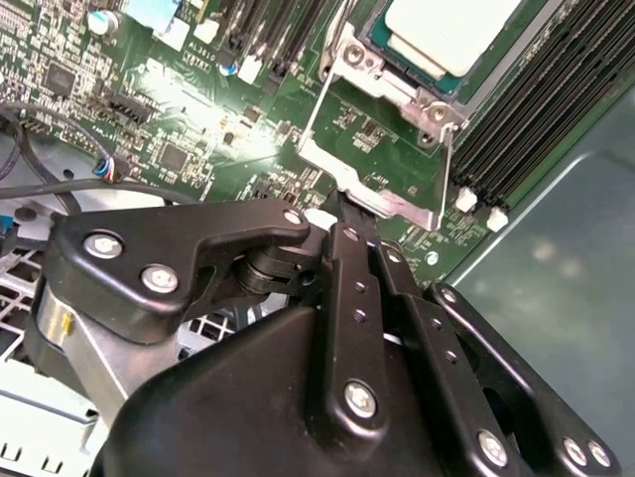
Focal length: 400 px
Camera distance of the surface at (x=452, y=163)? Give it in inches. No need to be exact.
7

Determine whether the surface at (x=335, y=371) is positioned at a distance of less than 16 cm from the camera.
yes

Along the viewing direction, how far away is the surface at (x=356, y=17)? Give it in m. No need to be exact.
0.16

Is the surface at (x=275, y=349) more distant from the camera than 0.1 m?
no

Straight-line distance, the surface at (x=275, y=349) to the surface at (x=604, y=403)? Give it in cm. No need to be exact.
12

